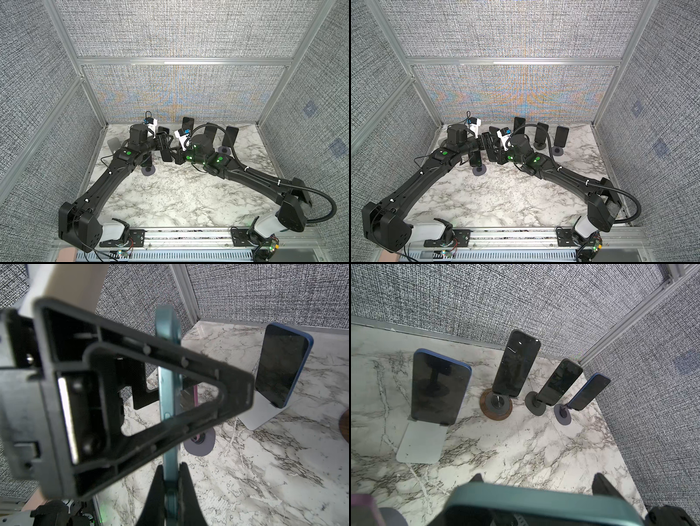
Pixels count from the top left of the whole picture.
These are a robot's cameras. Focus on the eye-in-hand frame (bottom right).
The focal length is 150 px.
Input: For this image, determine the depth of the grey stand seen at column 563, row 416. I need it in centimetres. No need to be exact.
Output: 54 cm
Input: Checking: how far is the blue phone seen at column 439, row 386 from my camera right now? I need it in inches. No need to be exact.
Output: 10 in
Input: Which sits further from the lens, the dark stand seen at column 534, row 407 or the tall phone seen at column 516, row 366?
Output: the dark stand
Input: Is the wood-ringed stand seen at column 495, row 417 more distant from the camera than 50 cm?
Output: no
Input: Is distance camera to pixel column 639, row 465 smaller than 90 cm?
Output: yes
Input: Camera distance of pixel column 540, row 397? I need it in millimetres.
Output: 436 mm
